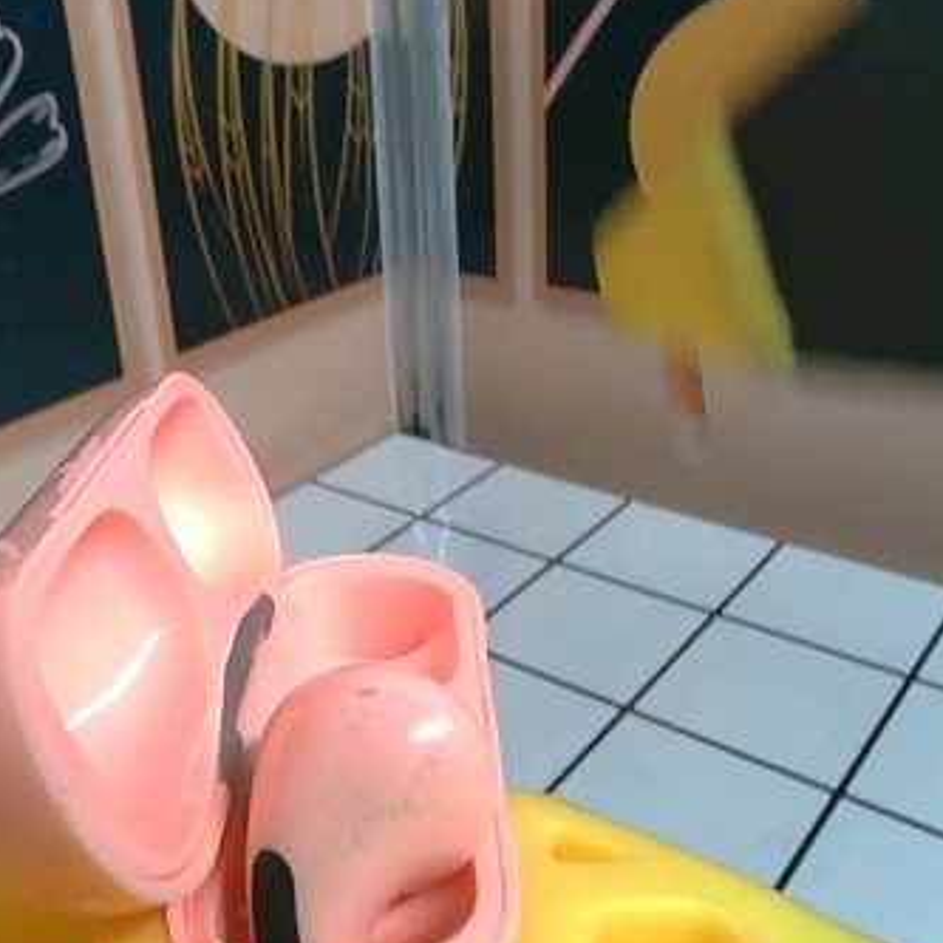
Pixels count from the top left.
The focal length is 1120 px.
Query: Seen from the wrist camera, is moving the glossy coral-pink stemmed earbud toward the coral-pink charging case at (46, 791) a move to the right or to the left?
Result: left
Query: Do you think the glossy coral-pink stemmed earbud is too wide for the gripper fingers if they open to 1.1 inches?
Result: no
